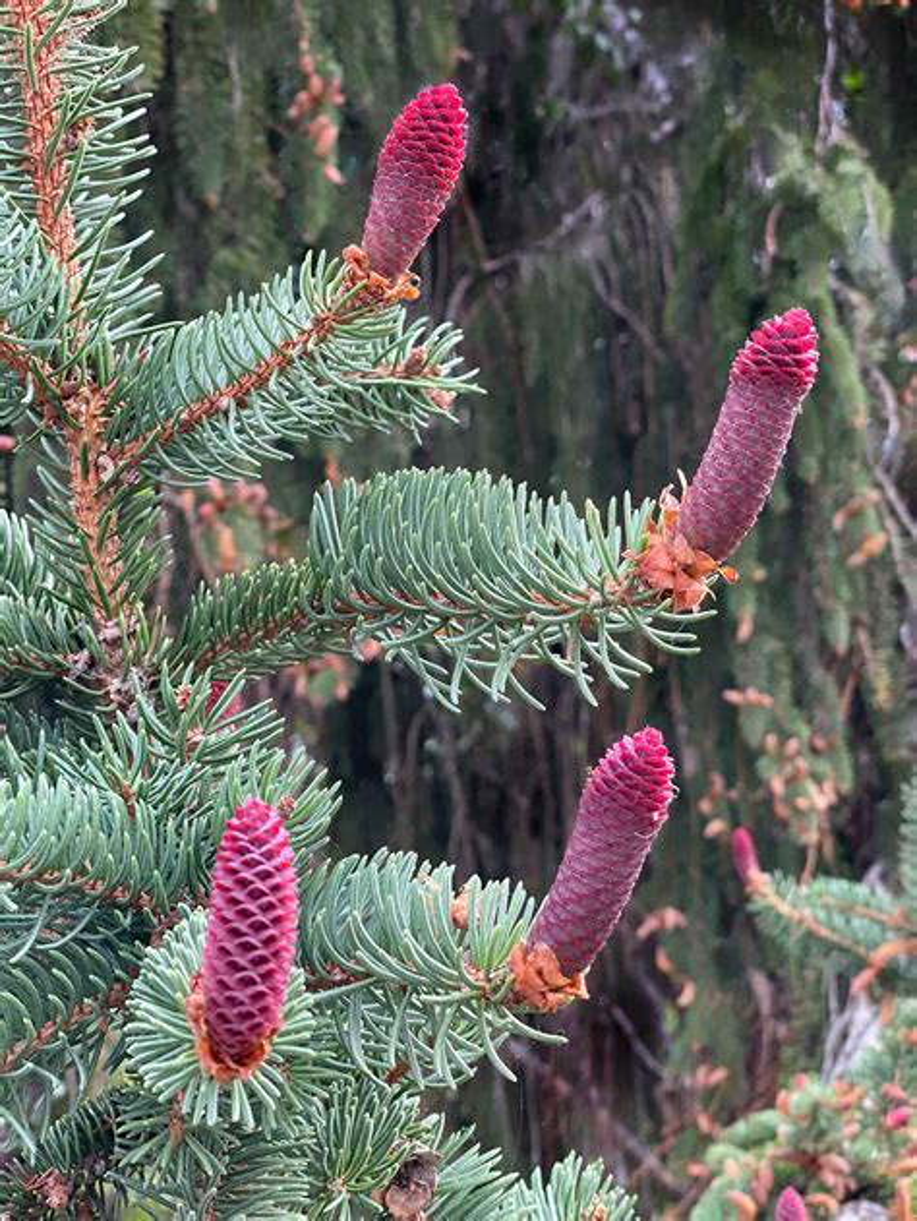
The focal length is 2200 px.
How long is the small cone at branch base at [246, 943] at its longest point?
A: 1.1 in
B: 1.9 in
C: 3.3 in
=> B: 1.9 in
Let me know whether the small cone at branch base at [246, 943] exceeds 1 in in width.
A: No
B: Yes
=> A: No
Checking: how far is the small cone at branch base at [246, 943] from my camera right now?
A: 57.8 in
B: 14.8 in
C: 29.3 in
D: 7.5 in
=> B: 14.8 in
